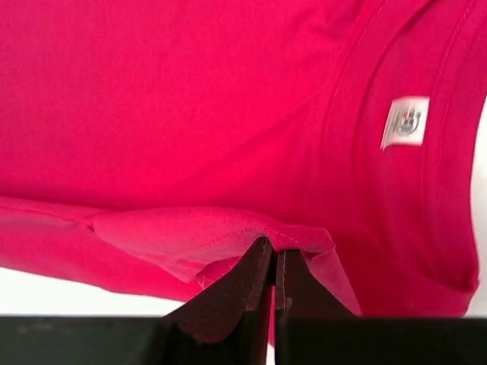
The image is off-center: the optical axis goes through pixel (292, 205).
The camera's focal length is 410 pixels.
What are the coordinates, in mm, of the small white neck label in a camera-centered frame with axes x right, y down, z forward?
(65, -49, 230)

